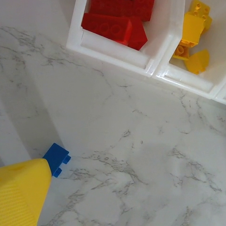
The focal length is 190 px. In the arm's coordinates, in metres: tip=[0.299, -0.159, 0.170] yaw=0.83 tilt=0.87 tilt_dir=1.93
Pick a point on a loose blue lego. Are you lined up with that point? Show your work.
Loose blue lego: at (57, 158)
Spot straight below the gripper: (83, 160)
Error right in the picture ≈ -0.032 m
Error up in the picture ≈ 0.003 m
Picture right, in the arm's axes = (cos(yaw), sin(yaw)) = (cos(0.83), sin(0.83)) = (0.675, 0.738)
Picture up, in the arm's axes = (-sin(yaw), cos(yaw)) = (-0.738, 0.675)
Move = error right · picture right + error up · picture up = -0.032 · (0.675, 0.738) + 0.003 · (-0.738, 0.675) = (-0.024, -0.022) m
New position = tip + move = (0.299, -0.159) + (-0.024, -0.022) = (0.275, -0.181) m
Distance to move = √((-0.024)² + (-0.022)²) = 0.033 m
Lined up (within 0.02 m)? 0.033 ≥ 0.02, so no
